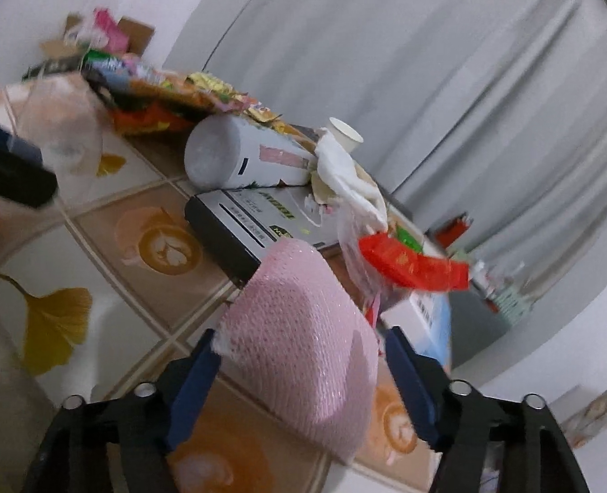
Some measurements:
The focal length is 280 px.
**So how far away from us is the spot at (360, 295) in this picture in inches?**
About 9.3 in from the camera.

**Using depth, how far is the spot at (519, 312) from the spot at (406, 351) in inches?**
It comes to 53.3 in.

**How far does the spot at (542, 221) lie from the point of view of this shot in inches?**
38.6 in.

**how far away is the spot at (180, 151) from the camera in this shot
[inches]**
Looks like 10.3 in.

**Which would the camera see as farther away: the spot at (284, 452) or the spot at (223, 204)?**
Looks like the spot at (223, 204).

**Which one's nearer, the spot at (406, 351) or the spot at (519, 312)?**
The spot at (406, 351), I think.

